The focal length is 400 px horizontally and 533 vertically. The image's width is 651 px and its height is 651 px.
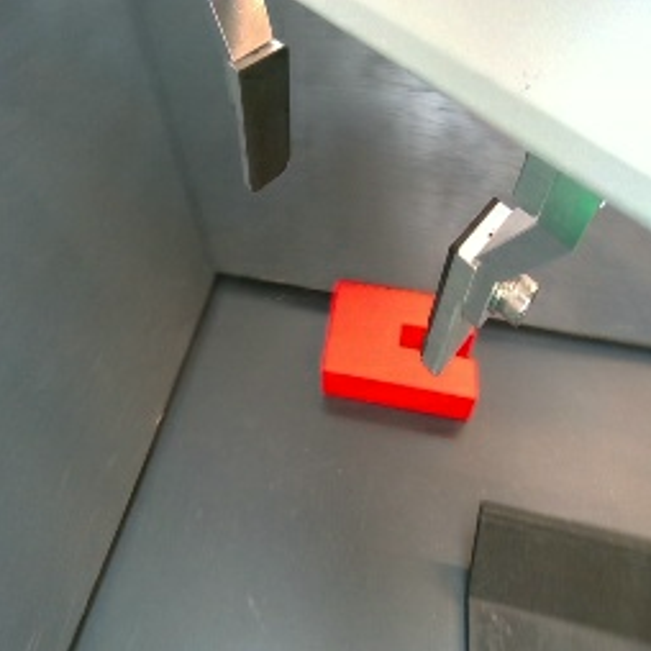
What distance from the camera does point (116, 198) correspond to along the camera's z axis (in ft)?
0.917

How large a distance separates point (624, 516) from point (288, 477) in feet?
0.666

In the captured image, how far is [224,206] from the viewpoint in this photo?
32.6cm

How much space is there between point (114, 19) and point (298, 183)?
0.567ft

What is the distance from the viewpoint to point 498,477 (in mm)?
253

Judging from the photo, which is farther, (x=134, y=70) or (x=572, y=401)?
(x=134, y=70)

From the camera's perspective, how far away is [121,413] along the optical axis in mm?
252

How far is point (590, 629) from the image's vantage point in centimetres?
20.7

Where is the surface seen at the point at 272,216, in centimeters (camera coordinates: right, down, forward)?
(-4.2, -6.5, 32.0)

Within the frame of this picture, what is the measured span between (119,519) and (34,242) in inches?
5.32

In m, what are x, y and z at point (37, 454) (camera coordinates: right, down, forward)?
(-0.158, 0.053, 0.215)

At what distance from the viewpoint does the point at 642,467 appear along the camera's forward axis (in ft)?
0.833

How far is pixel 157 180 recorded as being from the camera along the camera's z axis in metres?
0.307

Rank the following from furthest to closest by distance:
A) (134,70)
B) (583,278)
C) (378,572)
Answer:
(134,70) > (583,278) > (378,572)

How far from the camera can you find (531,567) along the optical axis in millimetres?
208

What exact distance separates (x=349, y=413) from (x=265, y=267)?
0.114m

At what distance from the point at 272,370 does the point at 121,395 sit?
102 millimetres

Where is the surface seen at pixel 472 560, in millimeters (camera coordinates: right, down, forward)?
(79, 94, 214)

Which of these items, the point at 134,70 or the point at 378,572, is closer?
the point at 378,572

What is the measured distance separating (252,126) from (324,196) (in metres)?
0.158

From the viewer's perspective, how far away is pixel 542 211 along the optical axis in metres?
0.096

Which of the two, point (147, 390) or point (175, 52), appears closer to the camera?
point (147, 390)

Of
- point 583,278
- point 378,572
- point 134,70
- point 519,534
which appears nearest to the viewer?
point 519,534
